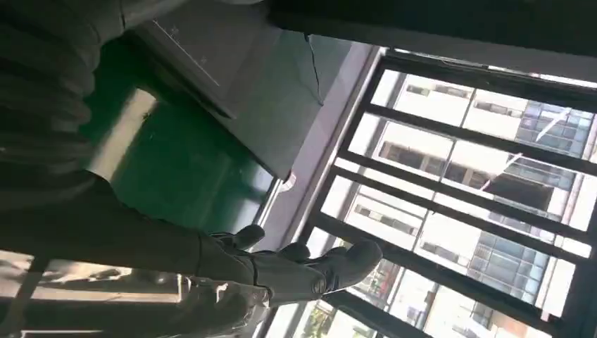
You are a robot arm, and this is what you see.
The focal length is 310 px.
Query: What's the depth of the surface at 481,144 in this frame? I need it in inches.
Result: That's 107.9 in.
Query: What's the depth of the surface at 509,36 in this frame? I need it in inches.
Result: That's 11.6 in.
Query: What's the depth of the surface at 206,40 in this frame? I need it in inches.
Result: That's 13.3 in.
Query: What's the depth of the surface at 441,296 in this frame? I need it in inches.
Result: That's 96.6 in.
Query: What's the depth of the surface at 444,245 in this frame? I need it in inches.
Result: That's 102.3 in.
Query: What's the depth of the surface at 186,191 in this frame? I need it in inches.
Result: That's 18.4 in.
